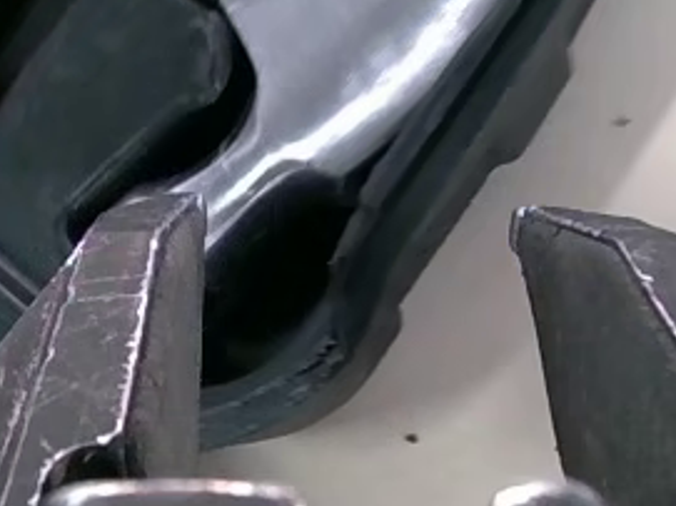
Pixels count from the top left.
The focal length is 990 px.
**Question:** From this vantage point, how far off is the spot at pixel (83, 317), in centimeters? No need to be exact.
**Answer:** 7cm.

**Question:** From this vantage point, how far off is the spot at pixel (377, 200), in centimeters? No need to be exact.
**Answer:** 12cm.

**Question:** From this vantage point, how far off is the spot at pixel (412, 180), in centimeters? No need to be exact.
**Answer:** 12cm.

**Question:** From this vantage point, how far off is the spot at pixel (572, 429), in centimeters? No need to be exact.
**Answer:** 10cm.

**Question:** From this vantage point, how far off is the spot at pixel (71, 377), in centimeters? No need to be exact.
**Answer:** 7cm.

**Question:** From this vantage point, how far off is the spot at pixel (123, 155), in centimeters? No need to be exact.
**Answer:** 14cm.

